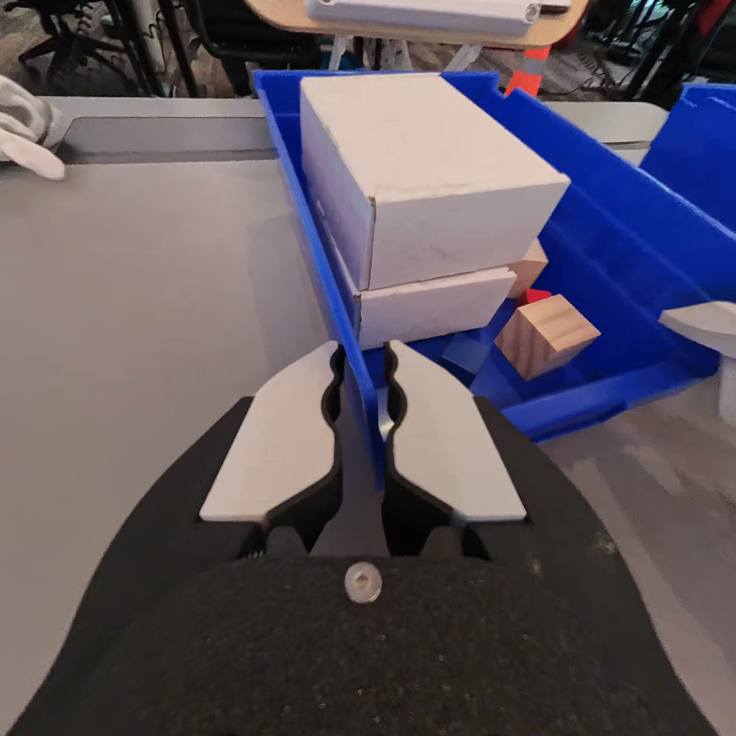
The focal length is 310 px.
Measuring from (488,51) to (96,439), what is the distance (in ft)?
15.09

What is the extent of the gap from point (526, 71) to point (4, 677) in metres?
2.21

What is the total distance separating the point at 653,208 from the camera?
7.38 inches

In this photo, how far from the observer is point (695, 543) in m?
0.17

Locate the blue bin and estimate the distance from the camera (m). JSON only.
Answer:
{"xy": [621, 247], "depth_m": 0.205}

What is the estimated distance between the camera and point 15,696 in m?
0.12

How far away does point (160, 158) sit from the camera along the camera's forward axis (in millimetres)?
344

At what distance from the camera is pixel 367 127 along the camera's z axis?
0.562 feet

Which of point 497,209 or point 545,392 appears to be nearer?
point 497,209

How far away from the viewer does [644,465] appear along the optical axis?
19.6cm

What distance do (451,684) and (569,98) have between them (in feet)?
12.37

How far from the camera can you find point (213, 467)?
0.237ft

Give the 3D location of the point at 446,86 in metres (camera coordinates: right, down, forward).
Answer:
(0.054, -0.194, 0.213)

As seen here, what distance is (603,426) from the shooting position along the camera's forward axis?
20.9cm

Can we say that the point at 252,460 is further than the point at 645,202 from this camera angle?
No

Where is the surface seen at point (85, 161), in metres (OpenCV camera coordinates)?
(-0.301, -0.220, 0.329)

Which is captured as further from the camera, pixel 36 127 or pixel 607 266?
pixel 36 127

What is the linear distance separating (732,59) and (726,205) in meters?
2.92
